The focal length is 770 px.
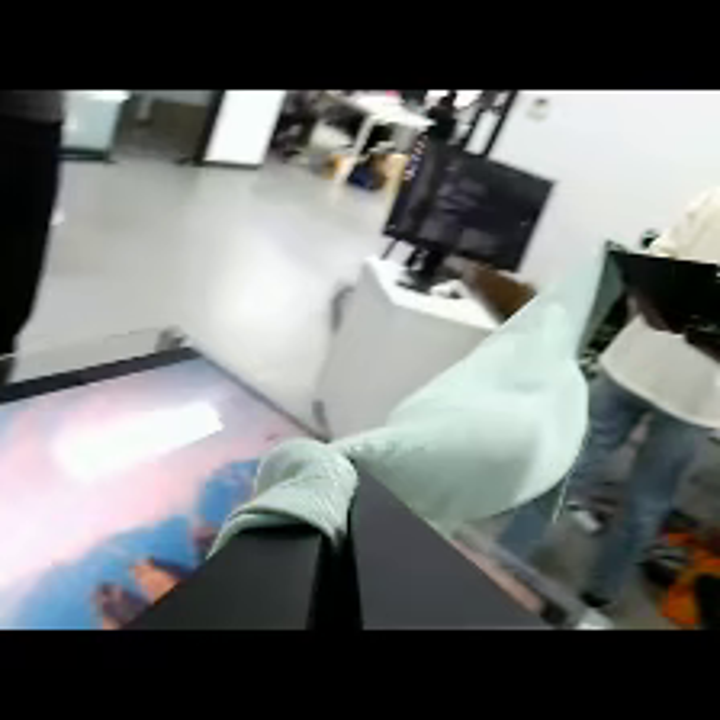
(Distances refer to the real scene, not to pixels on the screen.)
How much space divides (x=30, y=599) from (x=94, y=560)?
98mm

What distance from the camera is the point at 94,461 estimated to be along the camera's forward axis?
1.100 metres

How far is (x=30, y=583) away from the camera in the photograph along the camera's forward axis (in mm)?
873

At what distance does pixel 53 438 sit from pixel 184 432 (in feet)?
0.702

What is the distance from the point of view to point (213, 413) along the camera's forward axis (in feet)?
4.371

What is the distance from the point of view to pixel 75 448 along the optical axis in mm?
1110

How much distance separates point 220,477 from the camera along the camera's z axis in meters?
1.180

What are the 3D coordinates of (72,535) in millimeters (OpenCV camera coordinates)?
(-328, 203, 960)

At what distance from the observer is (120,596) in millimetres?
907

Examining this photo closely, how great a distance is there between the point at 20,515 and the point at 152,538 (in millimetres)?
165

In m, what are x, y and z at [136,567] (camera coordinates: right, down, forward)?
(-0.247, 0.242, 0.955)

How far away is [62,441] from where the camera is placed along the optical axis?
111.0 cm

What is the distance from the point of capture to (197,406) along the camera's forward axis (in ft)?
4.377

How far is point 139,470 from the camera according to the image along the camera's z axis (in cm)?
112.0

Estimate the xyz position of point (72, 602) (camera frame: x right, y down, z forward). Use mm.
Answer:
(-297, 261, 870)

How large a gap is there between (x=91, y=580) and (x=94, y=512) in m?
0.119
